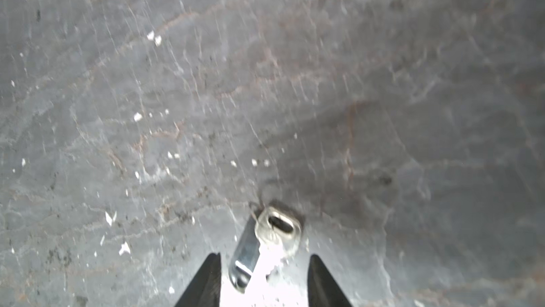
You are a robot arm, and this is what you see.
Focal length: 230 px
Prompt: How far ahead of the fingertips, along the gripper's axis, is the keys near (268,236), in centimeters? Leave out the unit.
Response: 3.0

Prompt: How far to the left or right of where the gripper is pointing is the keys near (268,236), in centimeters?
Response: right: 0.4

